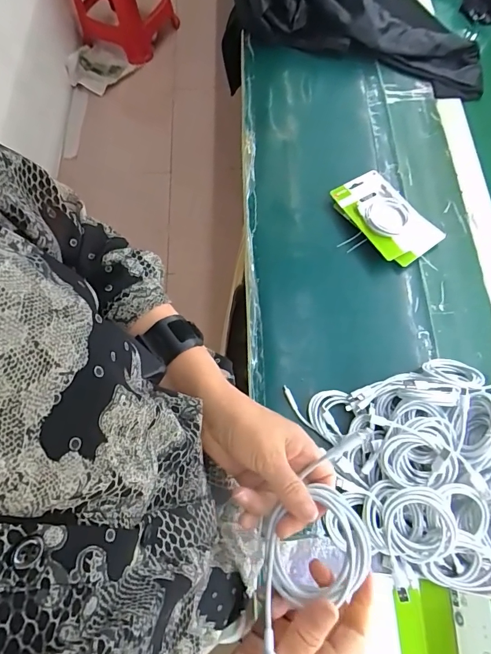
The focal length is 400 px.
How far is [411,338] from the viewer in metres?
0.643

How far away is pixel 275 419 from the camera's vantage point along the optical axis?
32.4 centimetres

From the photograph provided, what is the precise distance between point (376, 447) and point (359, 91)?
0.729m

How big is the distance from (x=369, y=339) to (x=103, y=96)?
189.5 centimetres

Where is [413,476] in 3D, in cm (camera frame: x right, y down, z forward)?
(21.9, 19.5, 52.5)

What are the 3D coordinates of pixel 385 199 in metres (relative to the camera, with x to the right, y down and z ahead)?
(0.247, -0.223, 0.708)

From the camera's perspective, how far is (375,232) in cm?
68.9

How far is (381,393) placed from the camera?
59.5 cm

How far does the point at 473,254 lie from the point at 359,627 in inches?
24.67

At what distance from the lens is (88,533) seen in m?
0.176

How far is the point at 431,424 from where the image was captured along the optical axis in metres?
0.522

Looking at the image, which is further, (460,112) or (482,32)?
(482,32)

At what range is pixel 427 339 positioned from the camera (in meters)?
0.642

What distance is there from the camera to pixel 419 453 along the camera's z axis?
1.749ft

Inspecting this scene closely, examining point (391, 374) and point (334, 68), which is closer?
point (391, 374)

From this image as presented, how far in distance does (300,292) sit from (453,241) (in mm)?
282

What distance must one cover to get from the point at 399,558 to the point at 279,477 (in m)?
0.328

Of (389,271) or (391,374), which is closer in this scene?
(391,374)

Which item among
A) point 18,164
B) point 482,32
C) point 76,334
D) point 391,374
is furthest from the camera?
point 482,32

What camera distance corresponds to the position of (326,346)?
0.667m

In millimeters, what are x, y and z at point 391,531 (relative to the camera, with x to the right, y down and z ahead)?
(186, 261, 513)

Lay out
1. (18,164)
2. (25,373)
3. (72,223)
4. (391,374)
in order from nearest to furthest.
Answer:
(25,373) → (18,164) → (72,223) → (391,374)

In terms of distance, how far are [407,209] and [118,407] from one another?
64.3 centimetres
